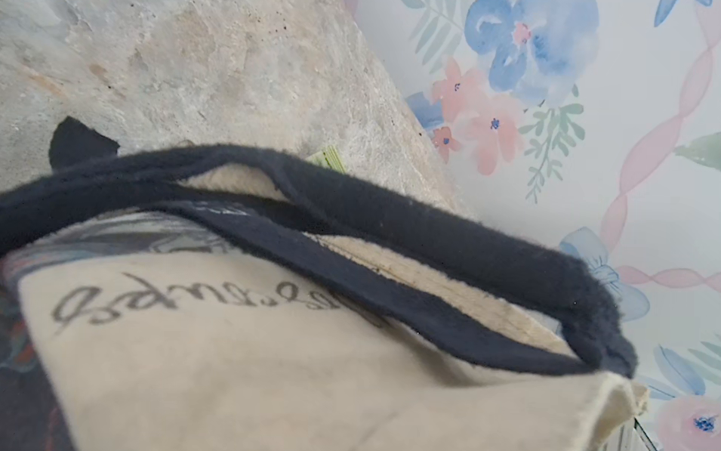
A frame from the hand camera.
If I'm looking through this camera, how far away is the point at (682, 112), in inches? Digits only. 22.8
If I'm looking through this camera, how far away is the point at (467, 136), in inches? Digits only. 27.5
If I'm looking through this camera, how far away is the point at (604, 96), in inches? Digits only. 24.0
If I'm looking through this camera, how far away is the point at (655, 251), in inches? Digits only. 25.0
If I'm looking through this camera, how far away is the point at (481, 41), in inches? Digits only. 25.8
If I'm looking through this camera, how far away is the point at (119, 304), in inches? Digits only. 3.4
